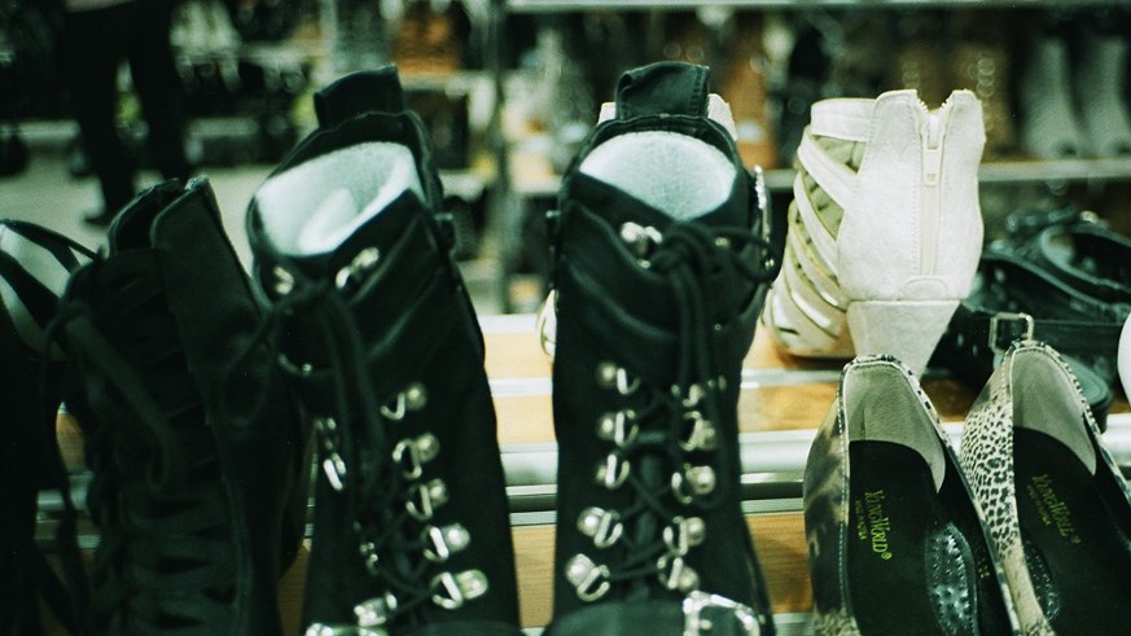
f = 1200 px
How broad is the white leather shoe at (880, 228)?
About 87 mm.
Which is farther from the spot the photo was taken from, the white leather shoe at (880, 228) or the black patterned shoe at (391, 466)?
The white leather shoe.
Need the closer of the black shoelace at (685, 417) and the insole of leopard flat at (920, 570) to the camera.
The black shoelace.
